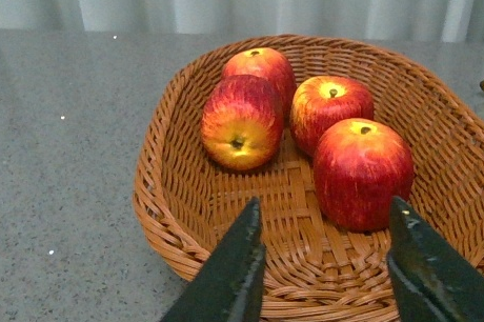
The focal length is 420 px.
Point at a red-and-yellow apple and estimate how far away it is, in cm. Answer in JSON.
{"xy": [362, 161], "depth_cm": 25.9}
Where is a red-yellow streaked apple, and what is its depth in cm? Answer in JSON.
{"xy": [325, 99], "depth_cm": 33.0}
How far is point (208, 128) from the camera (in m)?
0.316
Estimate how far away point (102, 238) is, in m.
0.292
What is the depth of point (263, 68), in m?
0.366
